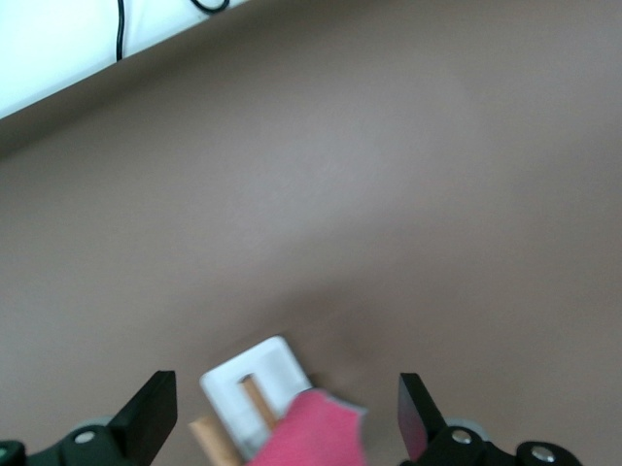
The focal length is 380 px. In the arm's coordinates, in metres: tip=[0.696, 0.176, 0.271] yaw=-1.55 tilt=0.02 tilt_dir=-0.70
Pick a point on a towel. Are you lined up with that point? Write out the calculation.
Towel: at (318, 432)
Where the gripper would land: (302, 272)
Error right in the picture ≈ 0.015 m
Error up in the picture ≈ -0.147 m
Picture right, in the arm's axes = (cos(yaw), sin(yaw)) = (cos(-1.55), sin(-1.55)) = (0.021, -1.000)
Picture up, in the arm's axes = (-sin(yaw), cos(yaw)) = (1.000, 0.021)
Move = error right × picture right + error up × picture up = 0.015 × (0.021, -1.000) + (-0.147) × (1.000, 0.021) = (-0.147, -0.018) m
Goal = tip + move = (0.696, 0.176) + (-0.147, -0.018) = (0.549, 0.158) m
Distance to move = √((-0.147)² + (-0.018)²) = 0.148 m
Lined up (within 0.02 m)? 0.148 ≥ 0.02, so no
